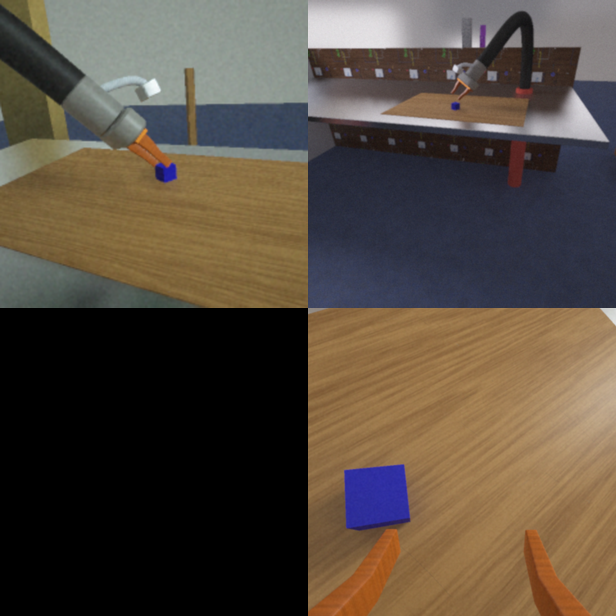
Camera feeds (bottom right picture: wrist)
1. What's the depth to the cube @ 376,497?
The cube @ 376,497 lies at roughly 117 millimeters from the camera.
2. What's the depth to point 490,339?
Point 490,339 lies at roughly 201 millimeters from the camera.
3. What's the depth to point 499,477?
Point 499,477 lies at roughly 163 millimeters from the camera.
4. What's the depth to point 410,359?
Point 410,359 lies at roughly 179 millimeters from the camera.
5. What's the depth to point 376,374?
Point 376,374 lies at roughly 169 millimeters from the camera.
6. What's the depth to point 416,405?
Point 416,405 lies at roughly 168 millimeters from the camera.
